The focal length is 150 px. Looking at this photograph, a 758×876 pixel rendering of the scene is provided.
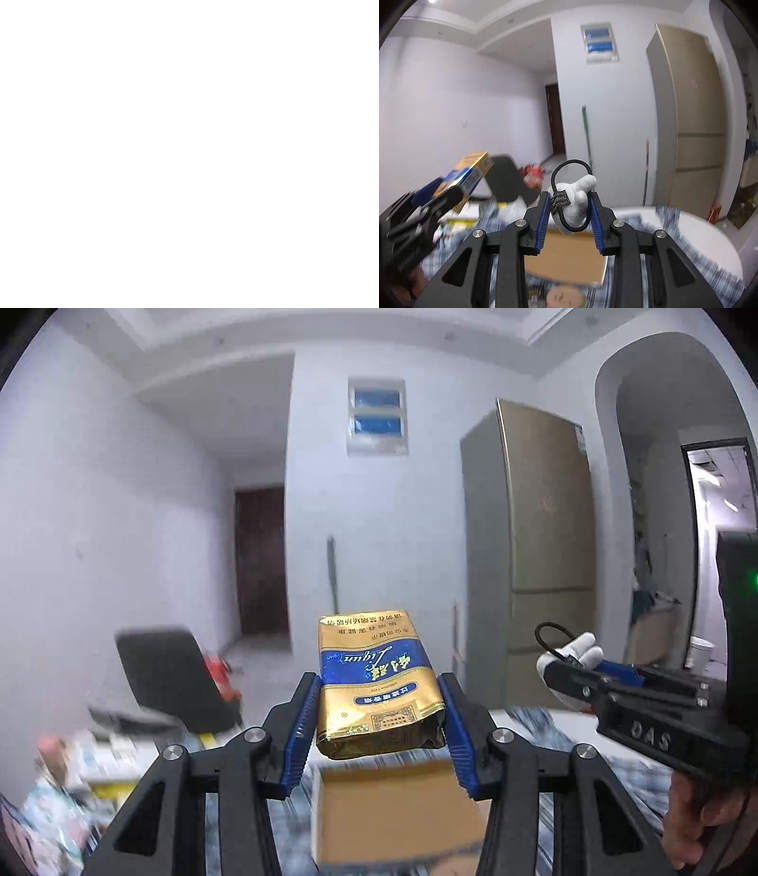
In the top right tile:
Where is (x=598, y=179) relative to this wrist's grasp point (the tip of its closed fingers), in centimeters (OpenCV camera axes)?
(32.6, 18.3, 138.9)

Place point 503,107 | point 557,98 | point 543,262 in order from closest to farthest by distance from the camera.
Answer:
point 543,262 → point 503,107 → point 557,98

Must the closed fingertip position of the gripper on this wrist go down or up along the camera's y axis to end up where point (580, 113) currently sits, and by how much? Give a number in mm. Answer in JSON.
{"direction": "up", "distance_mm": 479}

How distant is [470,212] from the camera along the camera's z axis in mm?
495

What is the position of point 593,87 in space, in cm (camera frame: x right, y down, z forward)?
(25.5, -69.0, 128.2)

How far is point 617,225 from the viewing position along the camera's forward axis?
7.2 centimetres

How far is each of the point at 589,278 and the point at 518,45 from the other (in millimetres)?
2731

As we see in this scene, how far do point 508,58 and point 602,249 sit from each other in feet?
10.214

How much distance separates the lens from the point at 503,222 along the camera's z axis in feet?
1.460

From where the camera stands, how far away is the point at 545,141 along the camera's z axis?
13.239 ft

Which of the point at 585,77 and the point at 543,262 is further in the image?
the point at 585,77

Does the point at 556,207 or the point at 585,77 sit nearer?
the point at 556,207

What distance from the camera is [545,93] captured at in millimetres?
4062

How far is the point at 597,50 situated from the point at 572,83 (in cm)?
45.8

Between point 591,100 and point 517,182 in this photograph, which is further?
point 591,100

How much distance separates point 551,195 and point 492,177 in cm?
110.3

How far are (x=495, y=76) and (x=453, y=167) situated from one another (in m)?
1.697

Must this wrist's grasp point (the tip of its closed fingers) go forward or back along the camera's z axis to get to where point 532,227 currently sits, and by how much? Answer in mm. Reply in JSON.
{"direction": "back", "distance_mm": 55}

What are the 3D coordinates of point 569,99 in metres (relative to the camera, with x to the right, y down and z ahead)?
(0.021, -0.589, 1.380)

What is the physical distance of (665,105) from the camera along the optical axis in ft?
2.966

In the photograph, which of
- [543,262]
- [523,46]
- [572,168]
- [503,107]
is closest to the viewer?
[543,262]

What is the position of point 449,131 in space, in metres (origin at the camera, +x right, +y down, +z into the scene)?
(-1.427, -0.319, 1.302)

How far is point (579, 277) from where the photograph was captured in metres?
0.274

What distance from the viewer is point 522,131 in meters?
2.961

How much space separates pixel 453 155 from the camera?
1377mm

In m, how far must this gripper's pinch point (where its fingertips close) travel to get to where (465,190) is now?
0.117

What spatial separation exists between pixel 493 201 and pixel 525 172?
1974 millimetres
